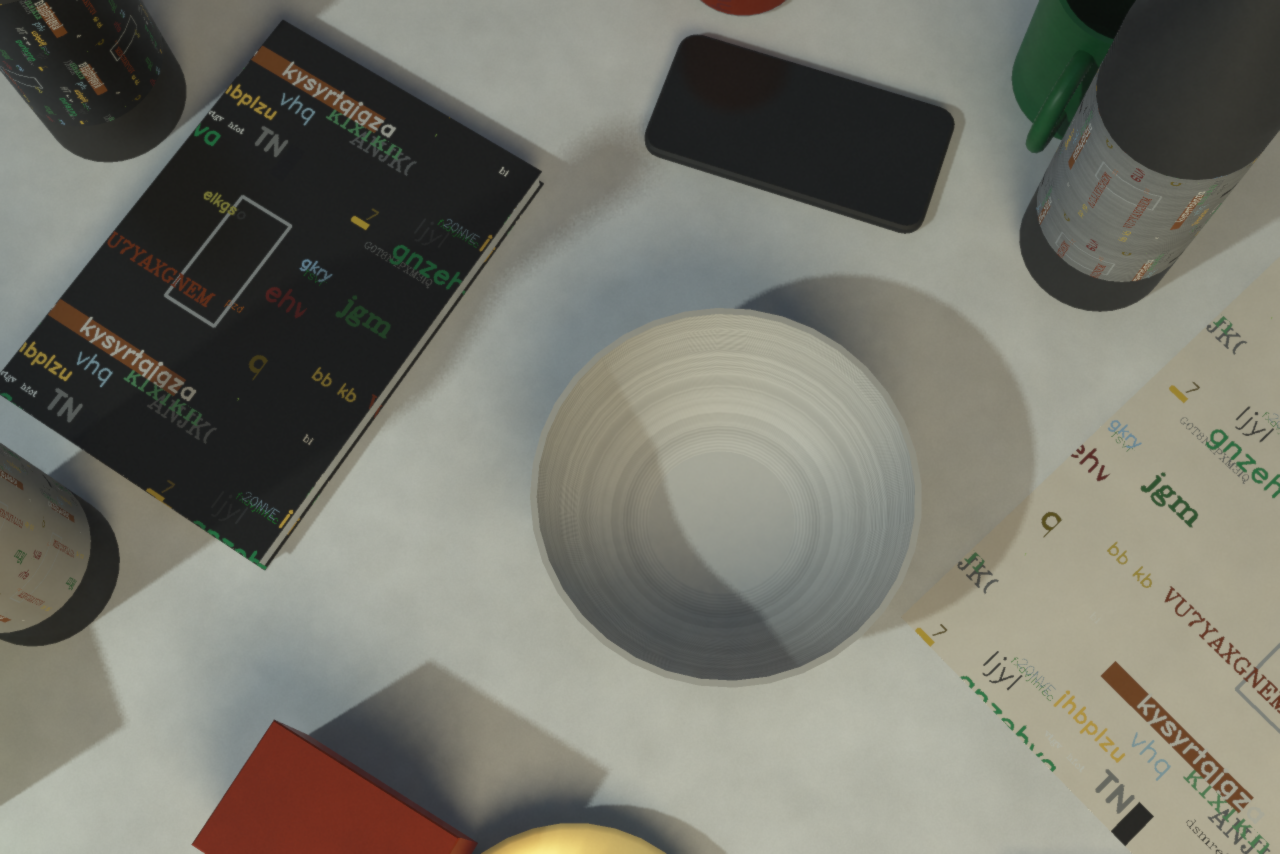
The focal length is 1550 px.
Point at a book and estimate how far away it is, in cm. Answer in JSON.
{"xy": [270, 291], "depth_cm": 77.8}
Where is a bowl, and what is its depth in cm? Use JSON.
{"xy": [726, 497], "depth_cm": 75.4}
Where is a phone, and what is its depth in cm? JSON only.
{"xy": [800, 133], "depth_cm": 80.5}
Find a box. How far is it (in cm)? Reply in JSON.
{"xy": [318, 807], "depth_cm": 65.5}
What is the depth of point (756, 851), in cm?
70.9
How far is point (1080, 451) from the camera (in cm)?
76.1
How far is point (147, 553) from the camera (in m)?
0.755
